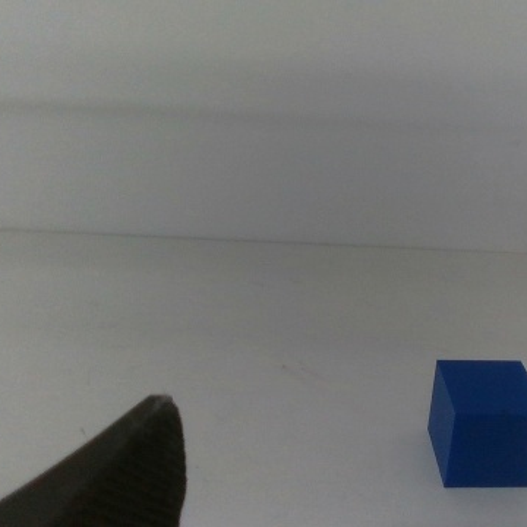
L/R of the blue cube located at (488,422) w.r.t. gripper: right
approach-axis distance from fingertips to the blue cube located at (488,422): 18.7 cm
